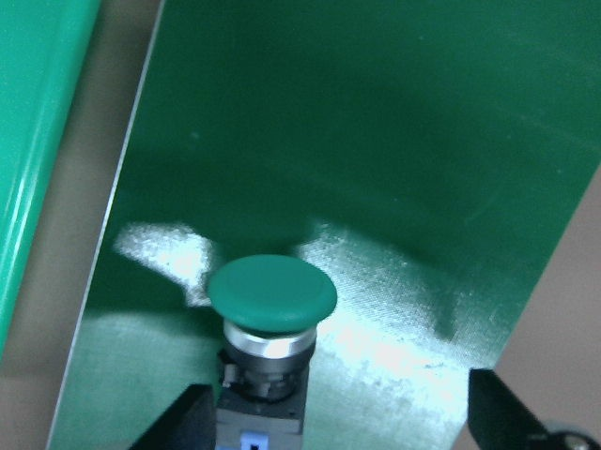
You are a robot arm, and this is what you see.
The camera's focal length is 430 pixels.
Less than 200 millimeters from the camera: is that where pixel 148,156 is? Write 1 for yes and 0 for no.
1
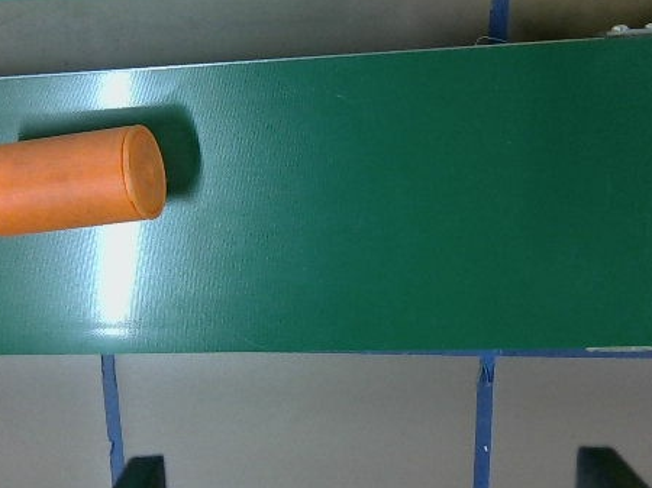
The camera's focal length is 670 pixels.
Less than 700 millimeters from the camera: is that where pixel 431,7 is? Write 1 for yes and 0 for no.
1
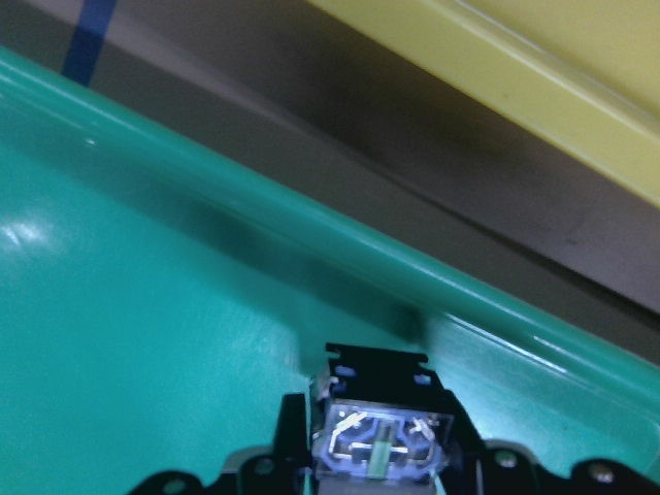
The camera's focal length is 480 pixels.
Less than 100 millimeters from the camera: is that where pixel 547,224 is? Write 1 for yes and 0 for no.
0
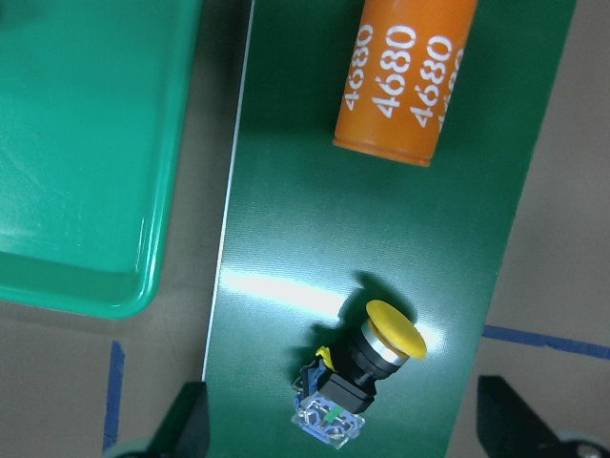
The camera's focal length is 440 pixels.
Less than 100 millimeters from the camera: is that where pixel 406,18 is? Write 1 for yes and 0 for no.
0
